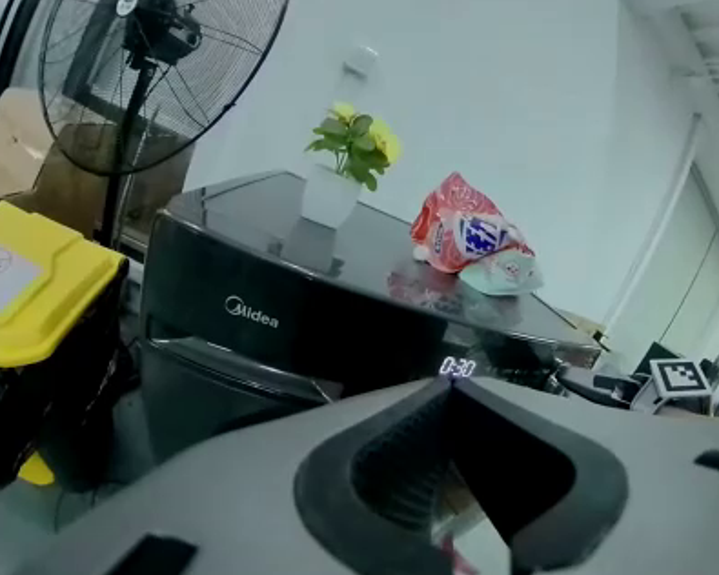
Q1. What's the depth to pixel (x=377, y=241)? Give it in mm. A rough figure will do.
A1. 407

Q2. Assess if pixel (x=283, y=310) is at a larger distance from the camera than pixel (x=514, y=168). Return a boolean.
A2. False

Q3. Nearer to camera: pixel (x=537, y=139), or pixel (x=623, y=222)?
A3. pixel (x=537, y=139)

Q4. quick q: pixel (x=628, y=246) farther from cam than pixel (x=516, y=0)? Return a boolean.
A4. True

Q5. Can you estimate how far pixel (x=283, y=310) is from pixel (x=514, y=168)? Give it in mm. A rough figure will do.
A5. 1068

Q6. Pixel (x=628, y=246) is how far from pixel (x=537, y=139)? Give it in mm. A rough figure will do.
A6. 1027

